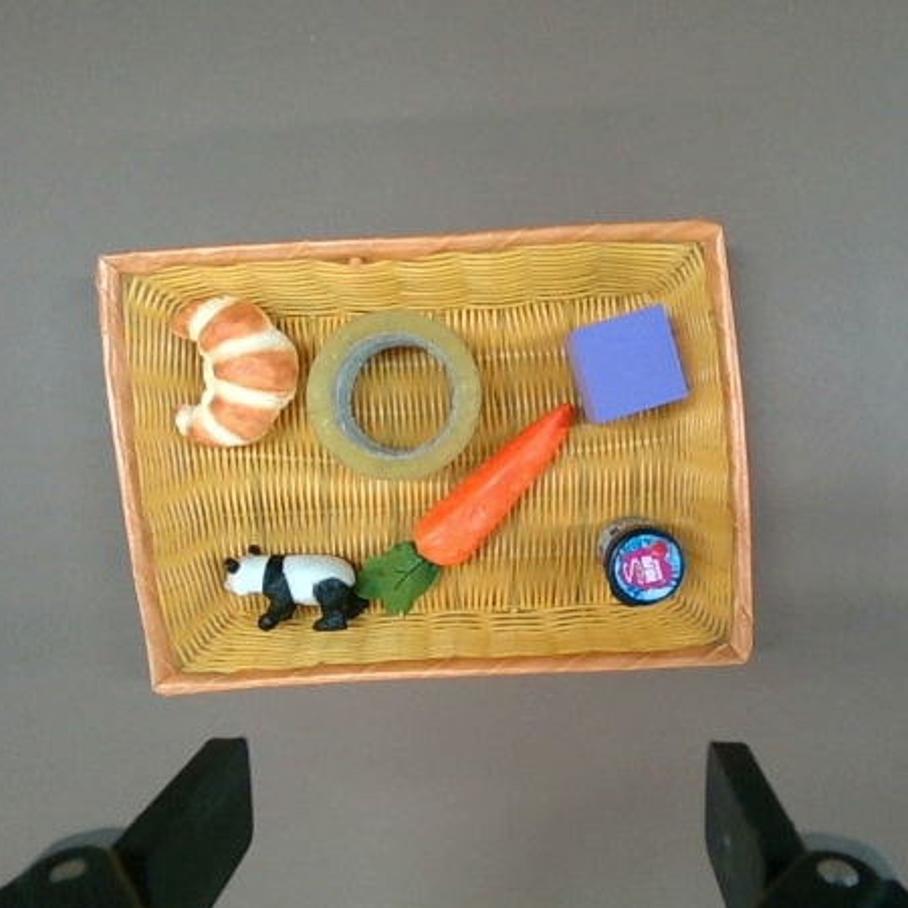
| fingers to the tray @ <418, 241> forward along the gripper's pointing direction (mm) | 342 |
| fingertips → the robot bases @ <202, 838> (mm) | 56 |
| L/R of the tray @ <418, 241> w.r.t. gripper | left |
| the tray @ <418, 241> up/down from approach axis (gripper frame) (mm) | 190 up |
